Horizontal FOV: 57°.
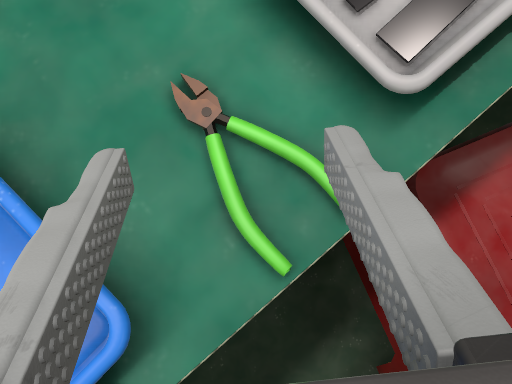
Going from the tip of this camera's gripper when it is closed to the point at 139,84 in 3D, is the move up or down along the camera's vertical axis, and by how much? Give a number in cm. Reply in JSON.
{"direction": "up", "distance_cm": 5.0}

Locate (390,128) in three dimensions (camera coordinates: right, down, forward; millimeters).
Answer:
(75, -35, 262)

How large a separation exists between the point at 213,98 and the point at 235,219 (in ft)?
0.229

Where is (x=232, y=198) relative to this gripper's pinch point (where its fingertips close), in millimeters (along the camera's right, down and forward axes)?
(-2, 15, 77)

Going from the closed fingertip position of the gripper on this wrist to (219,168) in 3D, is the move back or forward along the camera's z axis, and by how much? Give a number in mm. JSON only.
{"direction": "forward", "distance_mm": 81}

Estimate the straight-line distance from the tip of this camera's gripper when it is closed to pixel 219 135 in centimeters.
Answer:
9.0

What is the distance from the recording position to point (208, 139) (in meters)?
0.253

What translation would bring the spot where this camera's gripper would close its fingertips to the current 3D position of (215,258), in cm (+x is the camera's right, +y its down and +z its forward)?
(-1.1, 4.7, 8.0)

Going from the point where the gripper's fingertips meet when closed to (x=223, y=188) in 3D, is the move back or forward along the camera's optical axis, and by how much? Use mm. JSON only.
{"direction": "forward", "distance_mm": 80}

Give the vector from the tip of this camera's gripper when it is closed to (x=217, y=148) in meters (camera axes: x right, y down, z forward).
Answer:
(-0.010, -0.011, 0.084)

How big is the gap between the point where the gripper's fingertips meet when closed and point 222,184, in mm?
81

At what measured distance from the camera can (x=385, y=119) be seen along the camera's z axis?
0.263 meters

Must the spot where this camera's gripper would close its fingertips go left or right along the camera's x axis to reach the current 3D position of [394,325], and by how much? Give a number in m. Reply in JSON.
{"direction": "right", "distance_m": 0.040}

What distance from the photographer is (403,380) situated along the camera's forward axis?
6.1 cm

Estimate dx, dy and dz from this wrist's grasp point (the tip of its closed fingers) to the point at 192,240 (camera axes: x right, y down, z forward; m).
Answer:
(-0.023, 0.038, 0.082)

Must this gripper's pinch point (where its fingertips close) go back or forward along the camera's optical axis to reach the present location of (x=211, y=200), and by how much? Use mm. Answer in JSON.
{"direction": "forward", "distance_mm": 86}

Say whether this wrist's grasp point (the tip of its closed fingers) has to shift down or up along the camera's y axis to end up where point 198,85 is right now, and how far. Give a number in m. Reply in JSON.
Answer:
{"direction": "up", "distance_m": 0.047}

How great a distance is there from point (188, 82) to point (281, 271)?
0.377ft

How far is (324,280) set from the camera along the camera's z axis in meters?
0.981
